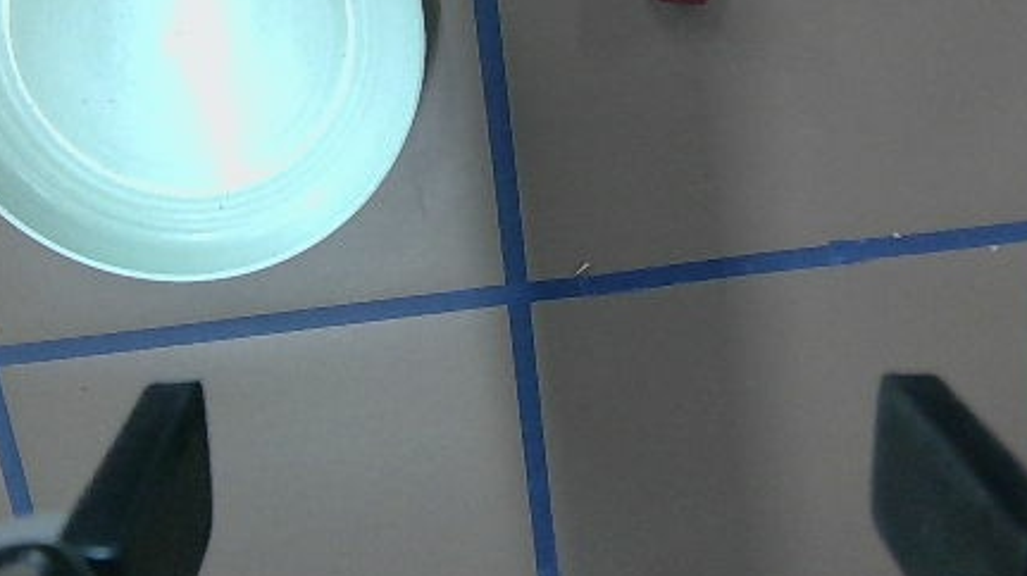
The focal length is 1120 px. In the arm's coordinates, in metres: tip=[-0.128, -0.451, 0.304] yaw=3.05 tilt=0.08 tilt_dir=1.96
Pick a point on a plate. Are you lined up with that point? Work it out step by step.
Plate: pixel (167, 20)
Spot straight below the gripper: (475, 20)
Offset right in the image ≈ -0.123 m
Offset up in the image ≈ 0.004 m
Image right, in the arm's axes = (cos(yaw), sin(yaw)) = (cos(3.05), sin(3.05)) = (-0.996, 0.091)
Image up, in the arm's axes = (-sin(yaw), cos(yaw)) = (-0.091, -0.996)
Move = offset right × image right + offset up × image up = -0.123 × (-0.996, 0.091) + 0.004 × (-0.091, -0.996) = (0.122, -0.015) m
Goal = tip + move = (-0.128, -0.451) + (0.122, -0.015) = (-0.006, -0.466) m
Distance to move = √(0.122² + (-0.015)²) = 0.123 m
Lined up (within 0.02 m)? 0.123 ≥ 0.02, so no
